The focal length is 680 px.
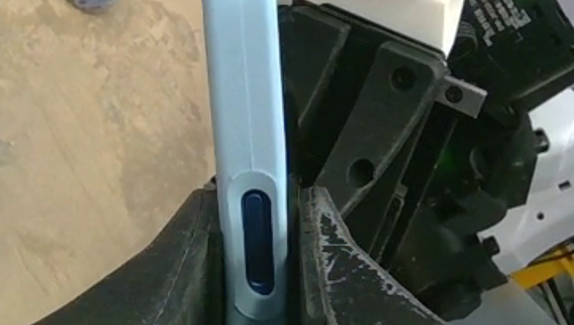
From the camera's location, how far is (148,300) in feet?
0.286

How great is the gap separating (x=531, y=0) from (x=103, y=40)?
356mm

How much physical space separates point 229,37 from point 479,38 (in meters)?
0.211

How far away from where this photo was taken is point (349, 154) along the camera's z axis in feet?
0.711

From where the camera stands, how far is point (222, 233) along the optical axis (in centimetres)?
11.3

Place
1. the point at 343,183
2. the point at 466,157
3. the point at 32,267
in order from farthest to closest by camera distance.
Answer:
1. the point at 32,267
2. the point at 466,157
3. the point at 343,183

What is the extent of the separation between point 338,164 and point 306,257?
0.378ft

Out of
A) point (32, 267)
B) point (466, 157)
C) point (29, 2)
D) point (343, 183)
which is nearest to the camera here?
point (343, 183)

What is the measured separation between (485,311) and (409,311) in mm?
782

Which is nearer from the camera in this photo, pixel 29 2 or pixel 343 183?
pixel 343 183

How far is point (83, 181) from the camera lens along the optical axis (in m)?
0.444

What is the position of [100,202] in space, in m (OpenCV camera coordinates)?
(-0.120, 0.024, 0.447)

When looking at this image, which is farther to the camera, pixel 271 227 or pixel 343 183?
pixel 343 183

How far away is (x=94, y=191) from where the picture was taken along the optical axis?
448 millimetres

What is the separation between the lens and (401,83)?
0.220 metres

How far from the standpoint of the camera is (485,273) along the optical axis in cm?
48.0

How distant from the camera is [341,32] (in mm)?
222

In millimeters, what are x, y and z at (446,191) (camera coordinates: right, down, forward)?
(82, 14, 351)

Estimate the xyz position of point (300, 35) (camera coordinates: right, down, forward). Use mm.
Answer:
(5, -43, 226)

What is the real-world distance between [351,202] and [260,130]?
0.109 metres

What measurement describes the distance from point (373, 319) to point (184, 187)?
449mm

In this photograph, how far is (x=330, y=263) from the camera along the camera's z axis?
0.100m
